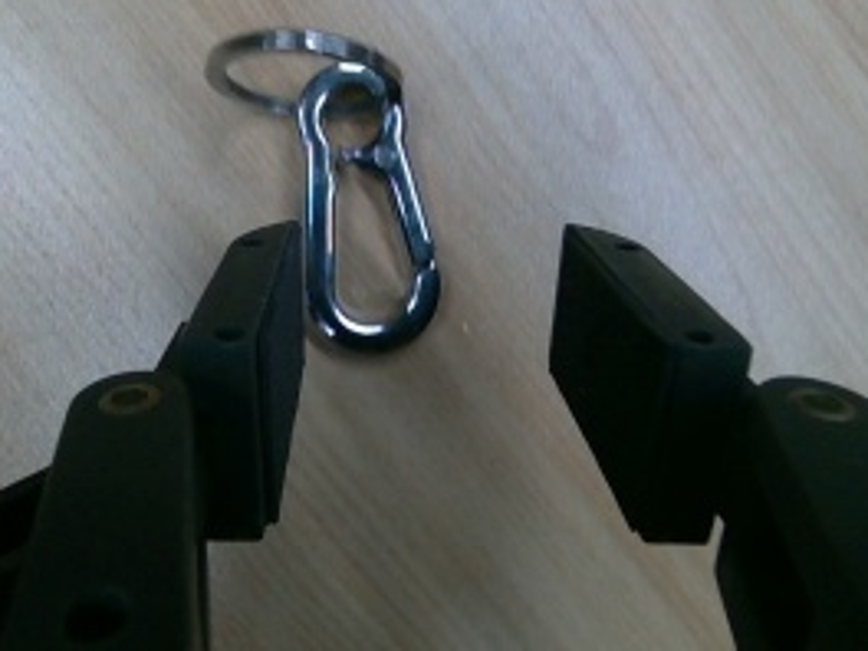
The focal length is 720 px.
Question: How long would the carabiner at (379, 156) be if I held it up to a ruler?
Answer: ~4.9 centimetres

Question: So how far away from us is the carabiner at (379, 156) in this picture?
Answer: ~12.3 centimetres

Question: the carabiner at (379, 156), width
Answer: ~2.0 centimetres

